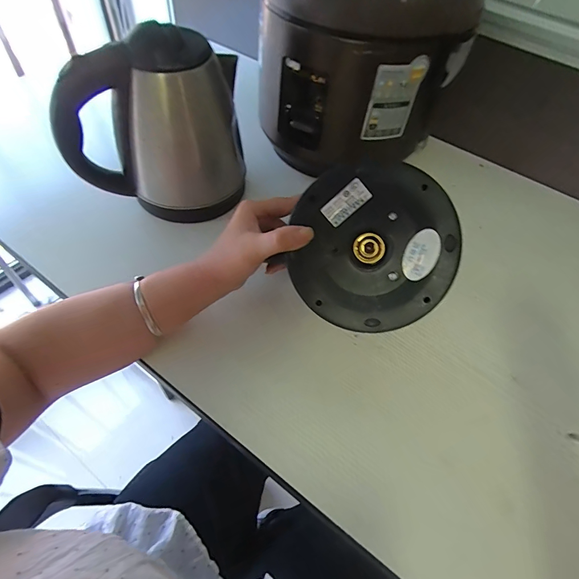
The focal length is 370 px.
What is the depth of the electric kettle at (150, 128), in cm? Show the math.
Edges: (154, 20), (155, 216)
Real size: about 23.2 cm
Apparent size = sqrt((155 - 154)^2 + (216 - 20)^2) = 196 px
Depth = focal length * real size / apparent size = 370 * 23.2 / 196 = 43.8 cm
